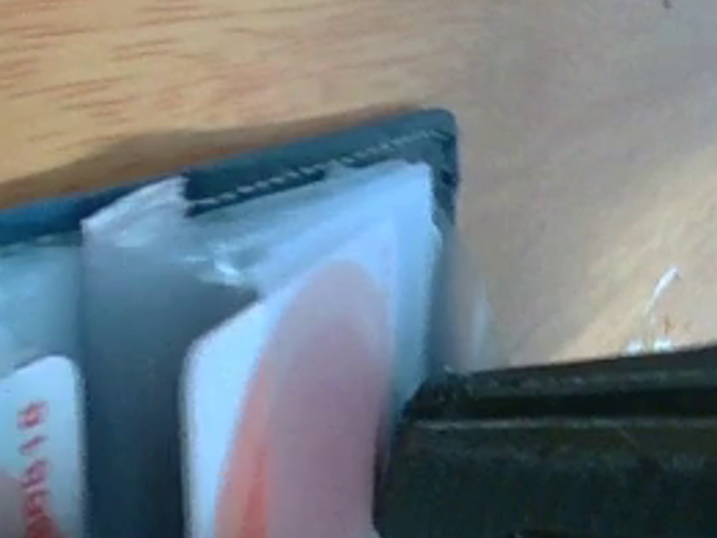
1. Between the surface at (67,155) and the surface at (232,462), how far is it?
0.029 meters
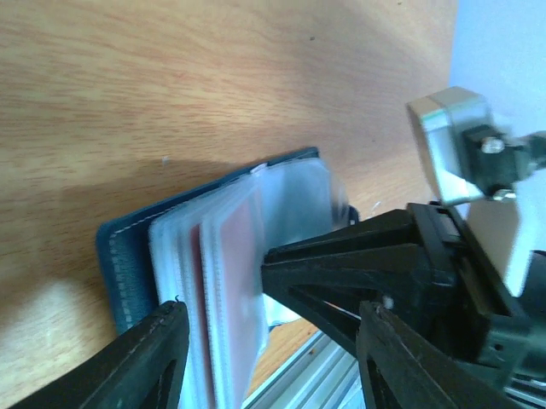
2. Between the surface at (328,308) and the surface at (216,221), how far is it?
0.082 meters
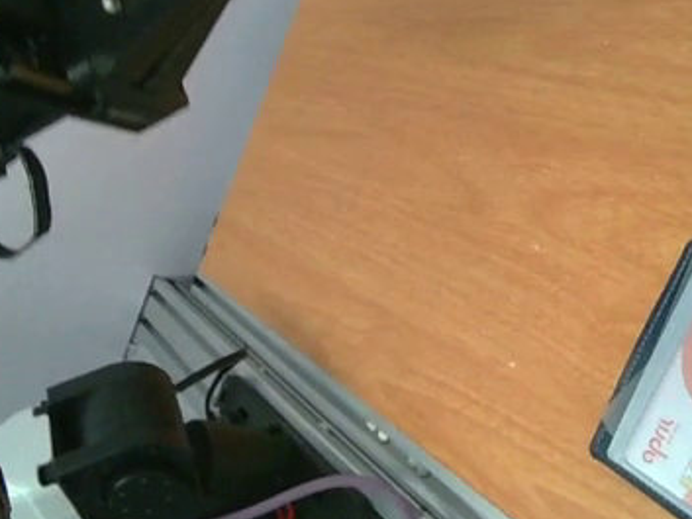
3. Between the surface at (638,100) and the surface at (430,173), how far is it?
0.144 meters
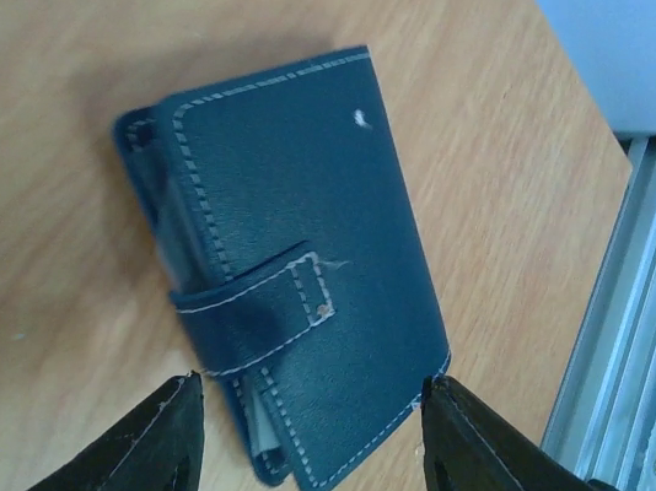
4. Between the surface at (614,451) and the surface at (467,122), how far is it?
0.202 meters
